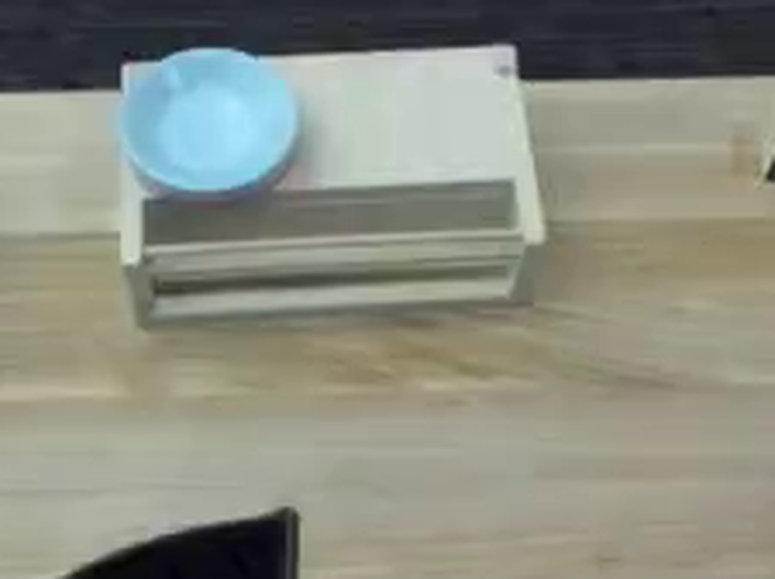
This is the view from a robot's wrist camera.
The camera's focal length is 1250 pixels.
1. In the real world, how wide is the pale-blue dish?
7.8 centimeters
